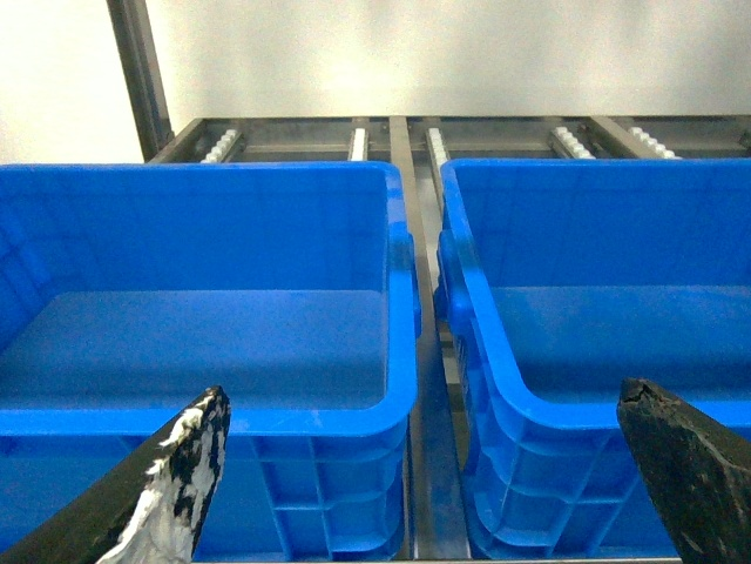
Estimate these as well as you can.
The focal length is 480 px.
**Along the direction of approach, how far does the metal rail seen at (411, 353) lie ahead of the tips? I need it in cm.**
13.3 centimetres

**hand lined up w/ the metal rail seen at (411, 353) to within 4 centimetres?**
no

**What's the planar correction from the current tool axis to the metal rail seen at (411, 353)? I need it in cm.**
right 0.5 centimetres and down 9.0 centimetres

